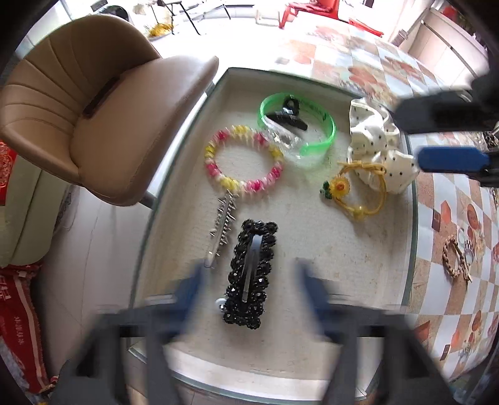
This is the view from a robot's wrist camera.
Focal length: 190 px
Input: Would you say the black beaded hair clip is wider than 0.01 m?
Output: Yep
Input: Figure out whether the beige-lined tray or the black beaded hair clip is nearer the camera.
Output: The black beaded hair clip
